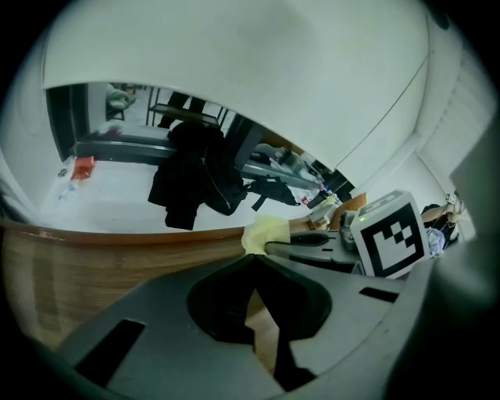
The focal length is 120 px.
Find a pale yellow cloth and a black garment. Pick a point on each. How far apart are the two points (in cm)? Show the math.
Pale yellow cloth: at (268, 228), depth ≈ 17.8 cm
Black garment: at (200, 174), depth ≈ 44.6 cm
Gap across the image ≈ 27.4 cm
Depth gap = 44.6 - 17.8 = 26.8 cm
Distance = √(gap across the image² + depth gap²) = √(27.4² + 26.8²) = 38.3 cm
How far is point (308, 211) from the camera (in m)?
0.978
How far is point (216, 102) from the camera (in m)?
0.295
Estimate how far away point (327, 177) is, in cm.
169.4
